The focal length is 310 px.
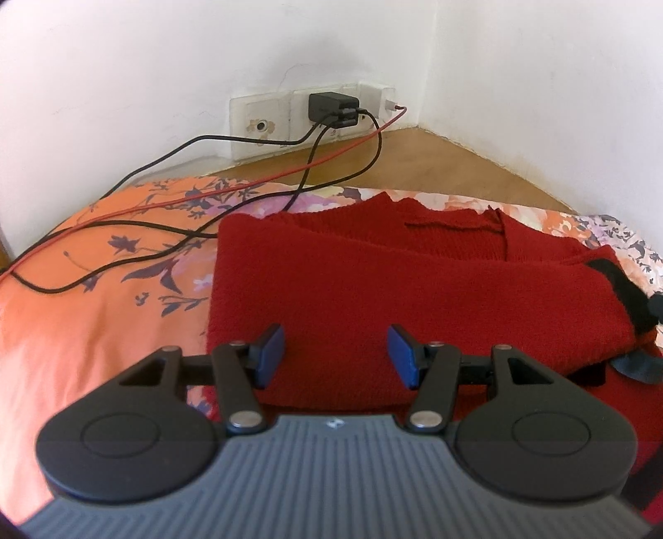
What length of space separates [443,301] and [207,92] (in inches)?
13.59

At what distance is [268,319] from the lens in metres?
0.179

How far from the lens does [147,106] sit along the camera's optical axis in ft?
0.895

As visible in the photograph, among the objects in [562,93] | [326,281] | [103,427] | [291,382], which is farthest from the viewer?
[562,93]

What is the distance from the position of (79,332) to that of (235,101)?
1.047 feet

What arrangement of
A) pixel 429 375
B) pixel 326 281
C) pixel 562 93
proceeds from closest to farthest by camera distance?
pixel 429 375
pixel 326 281
pixel 562 93

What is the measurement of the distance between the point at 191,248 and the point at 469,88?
0.561 metres

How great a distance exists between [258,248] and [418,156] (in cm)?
37.3

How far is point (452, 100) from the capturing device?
53.9cm

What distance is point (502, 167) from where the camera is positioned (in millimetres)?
517

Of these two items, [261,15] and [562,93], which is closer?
[261,15]

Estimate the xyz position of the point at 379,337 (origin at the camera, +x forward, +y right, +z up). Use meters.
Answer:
(0.176, 0.026, -0.047)

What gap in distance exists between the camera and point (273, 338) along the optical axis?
122 millimetres

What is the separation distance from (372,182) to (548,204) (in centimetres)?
32.2

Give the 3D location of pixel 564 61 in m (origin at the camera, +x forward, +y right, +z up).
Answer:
(0.328, 0.385, 0.328)

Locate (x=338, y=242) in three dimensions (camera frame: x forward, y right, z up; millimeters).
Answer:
(235, 2, 11)

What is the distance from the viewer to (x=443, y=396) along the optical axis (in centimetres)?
6.8

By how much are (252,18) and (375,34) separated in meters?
0.225

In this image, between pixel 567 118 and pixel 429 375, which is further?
pixel 567 118

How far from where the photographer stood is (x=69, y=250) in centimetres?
22.0

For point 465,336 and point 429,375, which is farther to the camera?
point 465,336

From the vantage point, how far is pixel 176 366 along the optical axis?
79mm

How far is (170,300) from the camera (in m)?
0.216
